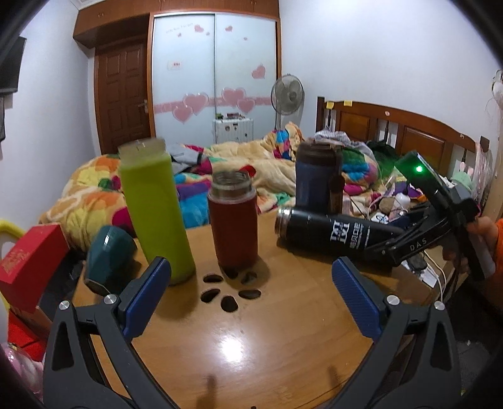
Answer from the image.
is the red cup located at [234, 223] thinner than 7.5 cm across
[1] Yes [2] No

1

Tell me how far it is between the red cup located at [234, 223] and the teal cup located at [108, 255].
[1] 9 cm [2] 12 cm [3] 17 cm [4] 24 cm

3

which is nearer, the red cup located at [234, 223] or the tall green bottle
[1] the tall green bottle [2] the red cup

1

